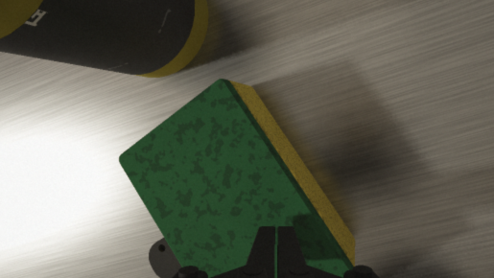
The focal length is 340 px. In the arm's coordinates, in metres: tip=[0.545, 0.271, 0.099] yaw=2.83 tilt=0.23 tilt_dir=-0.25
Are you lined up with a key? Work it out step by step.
Key: pixel (163, 260)
Going straight down, the gripper lands at: (280, 241)
Gap right in the picture: about -0.070 m
Gap up in the picture: about -0.028 m
Picture right, in the arm's axes = (cos(yaw), sin(yaw)) = (cos(2.83), sin(2.83)) = (-0.952, 0.307)
Picture up, in the arm's axes = (-sin(yaw), cos(yaw)) = (-0.307, -0.952)
Move = gap right * picture right + gap up * picture up = -0.070 * (-0.952, 0.307) + (-0.028) * (-0.307, -0.952) = (0.075, 0.005) m
Goal = tip + move = (0.545, 0.271) + (0.075, 0.005) = (0.620, 0.276) m
Distance to move = sqrt(0.075^2 + 0.005^2) = 0.075 m
Lined up (within 0.02 m)? 0.075 >= 0.02, so no
